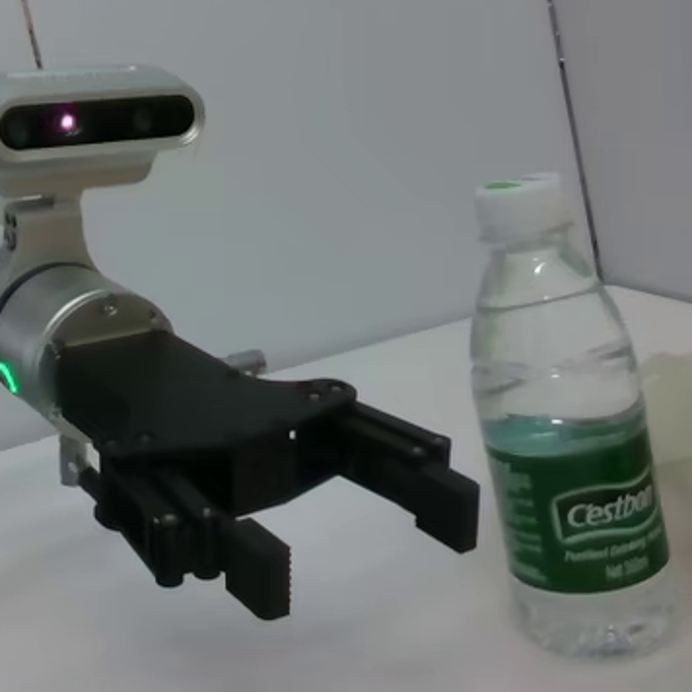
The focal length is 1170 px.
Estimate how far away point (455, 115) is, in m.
0.928
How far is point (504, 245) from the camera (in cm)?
43.1
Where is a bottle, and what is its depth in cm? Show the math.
Position in the image: (556, 381)
Edge pixels: (483, 434), (642, 405)
Size in the image = √((642 - 483)² + (434 - 405)²) = 162 px
Physical size ≈ 5.7 cm
Distance from the camera = focal length × physical size / size in the image = 1170 × 5.7 / 162 = 41.2 cm
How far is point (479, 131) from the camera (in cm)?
93.2
